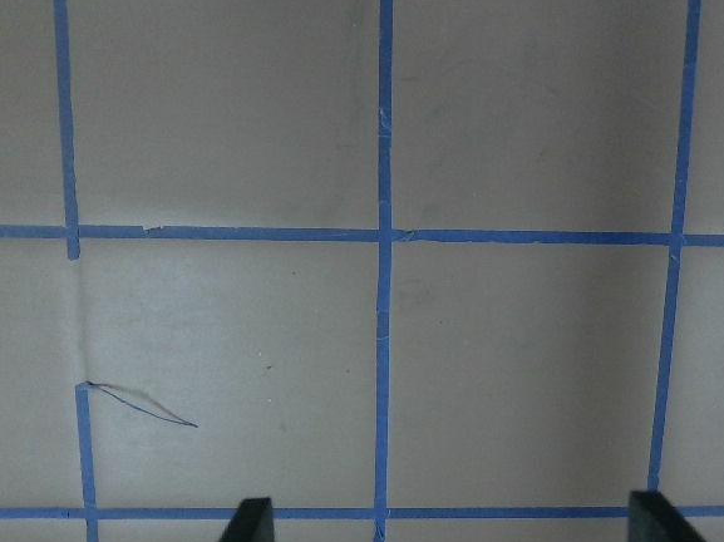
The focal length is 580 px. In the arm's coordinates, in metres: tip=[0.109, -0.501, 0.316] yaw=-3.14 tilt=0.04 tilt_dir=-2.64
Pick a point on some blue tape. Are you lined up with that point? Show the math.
Blue tape: pixel (65, 90)
Where the gripper would land: (405, 332)
Error right in the image ≈ -0.253 m
Error up in the image ≈ 0.193 m
Image right, in the arm's axes = (cos(yaw), sin(yaw)) = (cos(-3.14), sin(-3.14)) = (-1.000, -0.002)
Image up, in the arm's axes = (-sin(yaw), cos(yaw)) = (0.002, -1.000)
Move = error right × image right + error up × image up = -0.253 × (-1.000, -0.002) + 0.193 × (0.002, -1.000) = (0.253, -0.192) m
Target = tip + move = (0.109, -0.501) + (0.253, -0.192) = (0.362, -0.693) m
Distance to move = √(0.253² + (-0.192)²) = 0.318 m
Lined up (within 0.02 m)? 0.318 ≥ 0.02, so no
